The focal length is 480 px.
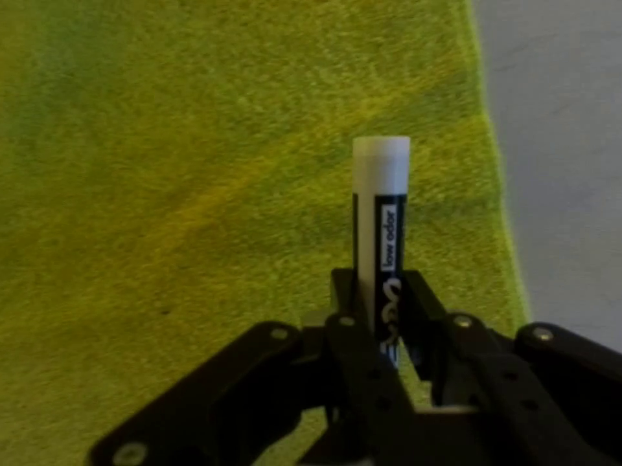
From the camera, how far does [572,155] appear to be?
195 millimetres

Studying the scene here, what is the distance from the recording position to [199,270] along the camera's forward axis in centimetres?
21.3

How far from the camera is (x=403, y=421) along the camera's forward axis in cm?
8.4

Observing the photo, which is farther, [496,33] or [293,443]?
[293,443]

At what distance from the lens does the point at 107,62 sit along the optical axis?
0.631ft

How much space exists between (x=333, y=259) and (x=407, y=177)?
0.07 m

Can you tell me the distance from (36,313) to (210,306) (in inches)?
3.38

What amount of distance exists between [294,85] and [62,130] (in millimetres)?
101

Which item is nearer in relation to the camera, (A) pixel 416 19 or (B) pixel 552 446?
(B) pixel 552 446

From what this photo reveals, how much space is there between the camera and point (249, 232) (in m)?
0.21

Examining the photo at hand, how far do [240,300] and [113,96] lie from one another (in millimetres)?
103

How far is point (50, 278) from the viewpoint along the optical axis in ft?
0.71

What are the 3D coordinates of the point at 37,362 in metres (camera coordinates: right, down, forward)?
(-0.135, 0.064, 0.229)

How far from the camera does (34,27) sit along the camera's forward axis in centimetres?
19.0

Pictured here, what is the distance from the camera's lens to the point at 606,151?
7.65 inches

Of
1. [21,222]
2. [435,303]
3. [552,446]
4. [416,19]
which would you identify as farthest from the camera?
[21,222]

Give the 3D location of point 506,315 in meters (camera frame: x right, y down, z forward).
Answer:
(0.085, 0.036, 0.211)

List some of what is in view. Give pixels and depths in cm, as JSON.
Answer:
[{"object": "black-and-white marker", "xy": [381, 226], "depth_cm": 15.1}]
